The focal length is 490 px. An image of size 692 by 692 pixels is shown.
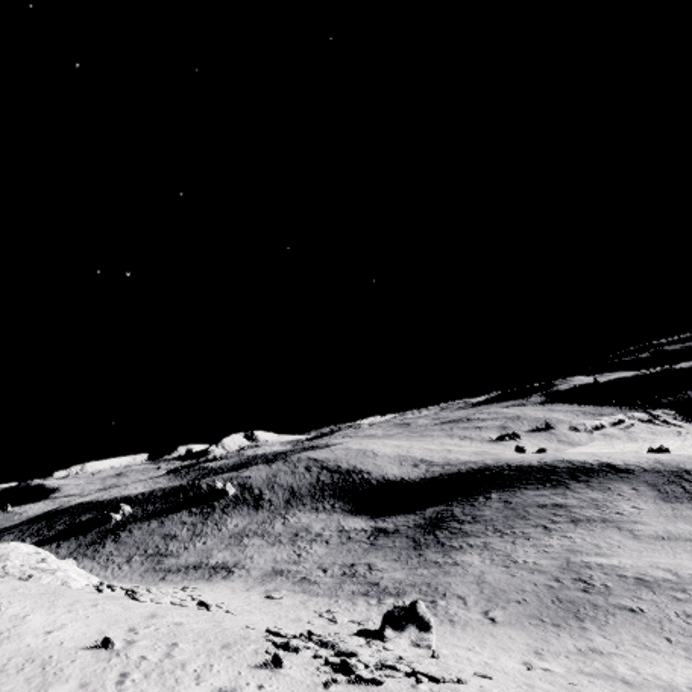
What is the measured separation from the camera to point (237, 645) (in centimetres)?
1975

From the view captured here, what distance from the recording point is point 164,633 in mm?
20425

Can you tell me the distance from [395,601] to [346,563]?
777 inches

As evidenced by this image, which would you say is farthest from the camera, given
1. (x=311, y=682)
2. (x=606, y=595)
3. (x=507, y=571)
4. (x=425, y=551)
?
(x=425, y=551)

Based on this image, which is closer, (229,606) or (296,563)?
(229,606)

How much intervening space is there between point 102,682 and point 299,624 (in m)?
16.6

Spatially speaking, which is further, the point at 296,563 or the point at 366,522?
the point at 366,522

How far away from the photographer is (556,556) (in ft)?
139

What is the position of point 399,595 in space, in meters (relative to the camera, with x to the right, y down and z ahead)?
(4.32, 20.67, 38.47)

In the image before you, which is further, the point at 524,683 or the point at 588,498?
the point at 588,498

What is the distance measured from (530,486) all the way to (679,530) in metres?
24.2

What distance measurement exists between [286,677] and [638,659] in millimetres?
18207

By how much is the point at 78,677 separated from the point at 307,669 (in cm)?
805

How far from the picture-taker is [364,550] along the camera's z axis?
60258 mm

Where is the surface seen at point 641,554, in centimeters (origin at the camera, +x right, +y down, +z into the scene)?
(2444, 1768, 4068)

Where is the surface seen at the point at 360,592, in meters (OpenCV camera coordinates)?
(1.20, 22.23, 41.70)

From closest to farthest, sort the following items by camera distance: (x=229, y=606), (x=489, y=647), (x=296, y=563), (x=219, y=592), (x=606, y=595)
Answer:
1. (x=489, y=647)
2. (x=606, y=595)
3. (x=229, y=606)
4. (x=219, y=592)
5. (x=296, y=563)

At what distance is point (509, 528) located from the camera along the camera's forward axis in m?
54.2

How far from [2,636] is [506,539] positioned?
4561 centimetres

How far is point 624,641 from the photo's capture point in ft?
84.1

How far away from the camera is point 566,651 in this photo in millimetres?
25146

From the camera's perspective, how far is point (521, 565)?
40882mm

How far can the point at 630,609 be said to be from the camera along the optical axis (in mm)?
29326
